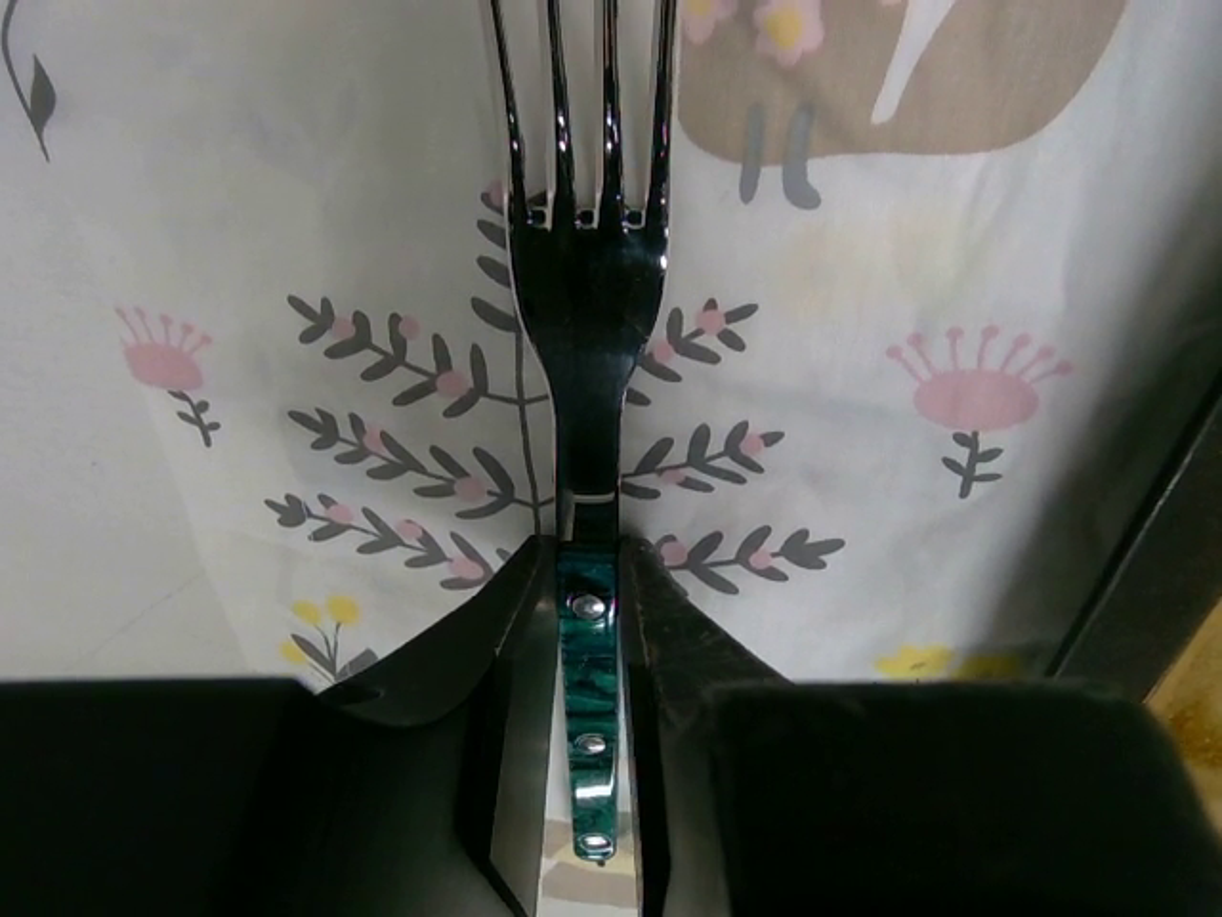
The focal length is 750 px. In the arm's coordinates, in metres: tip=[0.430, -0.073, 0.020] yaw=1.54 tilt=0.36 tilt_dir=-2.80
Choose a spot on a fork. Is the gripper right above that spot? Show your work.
Fork: at (587, 268)
Going straight down, the gripper lands at: (586, 551)
Error right in the picture ~ 0.004 m
Error up in the picture ~ 0.060 m
Picture right, in the arm's axes = (cos(yaw), sin(yaw)) = (cos(1.54), sin(1.54)) = (0.031, 1.000)
Picture up, in the arm's axes = (-sin(yaw), cos(yaw)) = (-1.000, 0.031)
Move = error right * picture right + error up * picture up = 0.004 * (0.031, 1.000) + 0.060 * (-1.000, 0.031) = (-0.060, 0.006) m
New position = tip + move = (0.430, -0.073) + (-0.060, 0.006) = (0.370, -0.067) m
Distance to move = sqrt((-0.060)**2 + 0.006**2) = 0.060 m
Lined up (within 0.02 m)? 0.060 >= 0.02, so no
